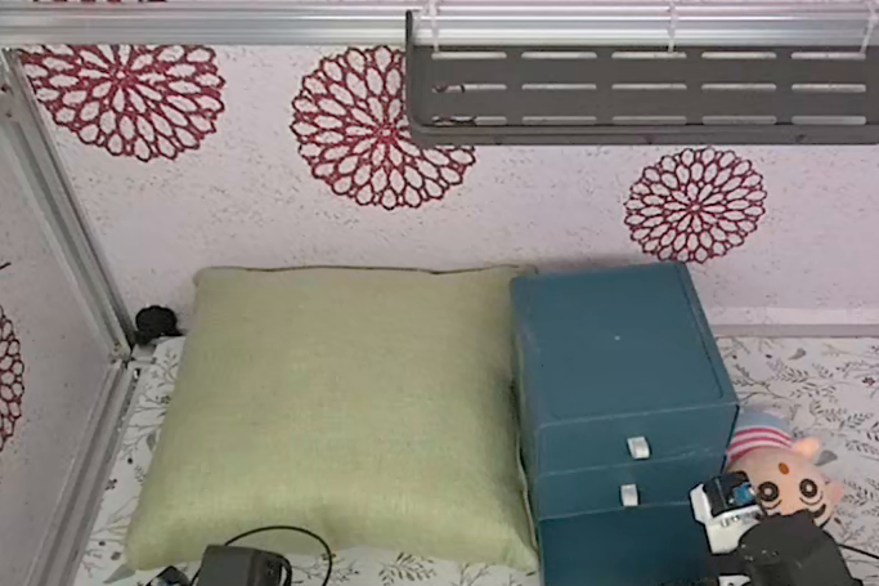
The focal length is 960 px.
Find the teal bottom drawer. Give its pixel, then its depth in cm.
(628, 555), 95.3 cm
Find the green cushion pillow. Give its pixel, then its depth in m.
(394, 425), 0.988 m
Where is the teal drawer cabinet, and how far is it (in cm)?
(626, 384), 89.4 cm
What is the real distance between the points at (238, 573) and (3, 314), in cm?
53.9
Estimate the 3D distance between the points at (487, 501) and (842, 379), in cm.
51.4
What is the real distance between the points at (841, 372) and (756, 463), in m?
0.270
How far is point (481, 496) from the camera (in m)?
0.972
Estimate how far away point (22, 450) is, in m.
1.059
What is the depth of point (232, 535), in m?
0.775
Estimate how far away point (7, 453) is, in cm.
103.0
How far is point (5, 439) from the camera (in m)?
1.034
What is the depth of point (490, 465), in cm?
99.0
